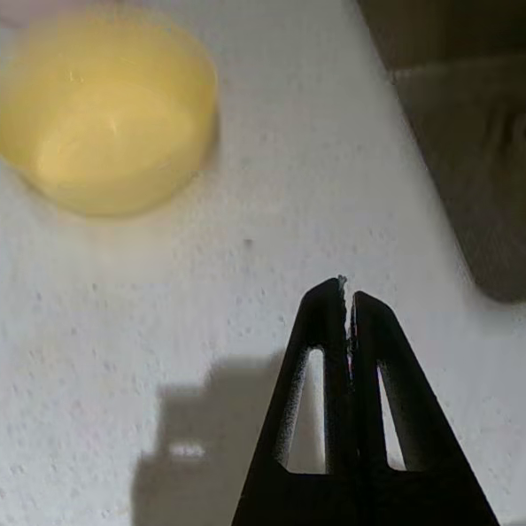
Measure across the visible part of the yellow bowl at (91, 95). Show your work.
True span ≈ 13.3 cm
Endpoints: (20, 41), (194, 172)
Span in pixels = √((194 − 20)² + (172 − 41)²) = 218 px
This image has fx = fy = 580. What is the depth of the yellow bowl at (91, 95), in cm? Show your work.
Distance = focal length × true span / span in pixels = 580 × 13.3 / 218 = 35.4 cm
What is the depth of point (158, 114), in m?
0.36
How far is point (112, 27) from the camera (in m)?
0.34
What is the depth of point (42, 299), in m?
0.30
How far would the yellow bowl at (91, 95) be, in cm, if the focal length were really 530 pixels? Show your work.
Distance = focal length × true span / span in pixels = 530 × 13.3 / 218 = 32.3 cm
